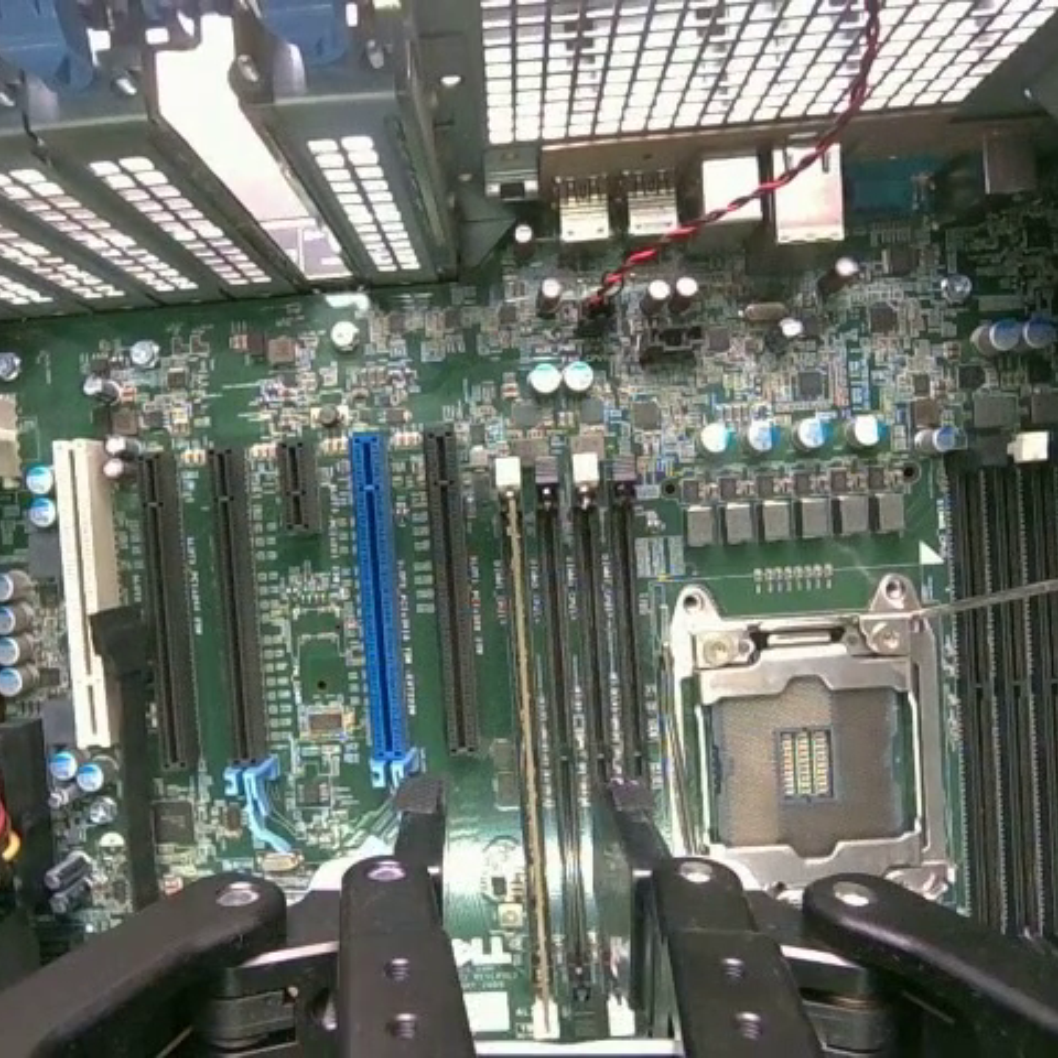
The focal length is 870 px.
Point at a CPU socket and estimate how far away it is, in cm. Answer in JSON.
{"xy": [812, 710], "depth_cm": 24.2}
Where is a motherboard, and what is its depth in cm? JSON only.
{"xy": [497, 534], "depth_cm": 24.7}
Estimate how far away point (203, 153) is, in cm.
15.6
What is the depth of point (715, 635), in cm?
24.0
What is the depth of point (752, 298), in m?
0.243
